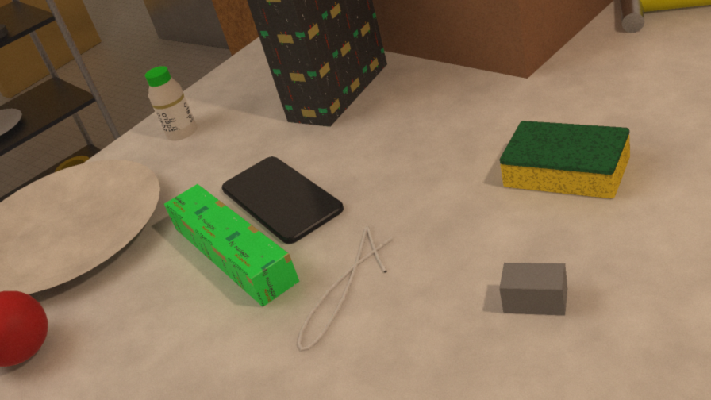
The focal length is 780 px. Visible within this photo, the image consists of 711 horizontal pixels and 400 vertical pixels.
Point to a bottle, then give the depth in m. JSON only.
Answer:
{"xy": [170, 104], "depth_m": 1.004}

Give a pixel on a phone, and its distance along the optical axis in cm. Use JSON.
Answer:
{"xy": [282, 199], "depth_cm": 85.6}

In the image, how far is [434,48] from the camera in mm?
1031

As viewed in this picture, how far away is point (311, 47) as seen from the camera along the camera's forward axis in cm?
91.3

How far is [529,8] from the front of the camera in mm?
915

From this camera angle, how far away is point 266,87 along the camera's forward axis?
1098 millimetres

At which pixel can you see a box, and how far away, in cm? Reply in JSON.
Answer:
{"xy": [232, 244], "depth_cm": 76.2}

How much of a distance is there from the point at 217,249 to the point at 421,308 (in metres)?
0.213

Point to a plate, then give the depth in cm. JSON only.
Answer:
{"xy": [72, 222], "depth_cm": 92.7}

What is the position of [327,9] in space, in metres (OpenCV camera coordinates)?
(-0.034, -0.228, 0.929)

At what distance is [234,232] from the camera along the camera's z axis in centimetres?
77.7

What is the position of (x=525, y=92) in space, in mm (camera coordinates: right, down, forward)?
(203, -128, 929)

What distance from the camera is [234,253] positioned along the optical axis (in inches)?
29.53

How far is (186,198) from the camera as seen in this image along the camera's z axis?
848 millimetres

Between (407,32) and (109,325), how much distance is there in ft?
1.789

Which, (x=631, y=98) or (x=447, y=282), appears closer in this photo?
(x=447, y=282)

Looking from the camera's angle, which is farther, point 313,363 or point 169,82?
point 169,82

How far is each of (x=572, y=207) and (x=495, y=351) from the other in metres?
0.190

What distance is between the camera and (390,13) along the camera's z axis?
1050mm

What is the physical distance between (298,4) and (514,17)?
9.92 inches

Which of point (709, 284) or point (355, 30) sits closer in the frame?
point (709, 284)
